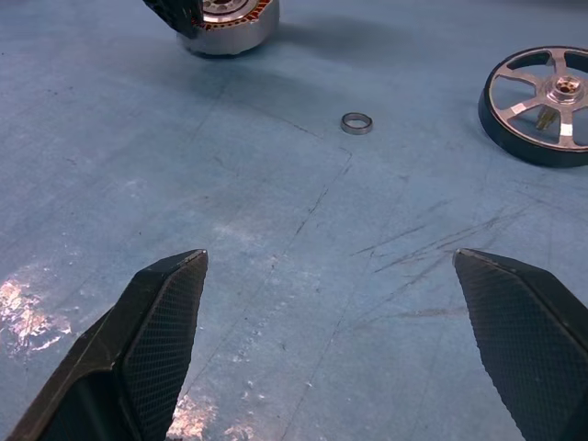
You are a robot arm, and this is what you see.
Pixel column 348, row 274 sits 17.4 cm from the camera.
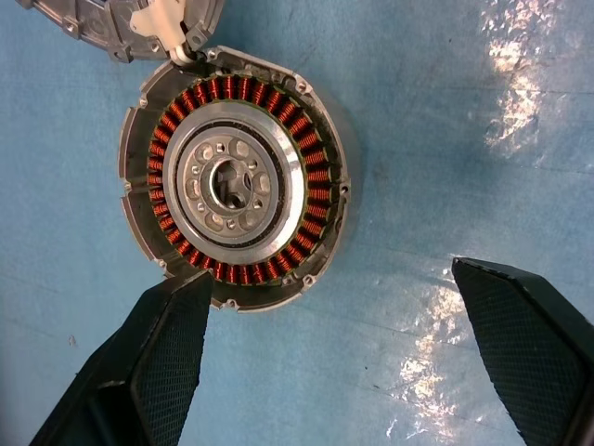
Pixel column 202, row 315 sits 9.7 cm from the camera.
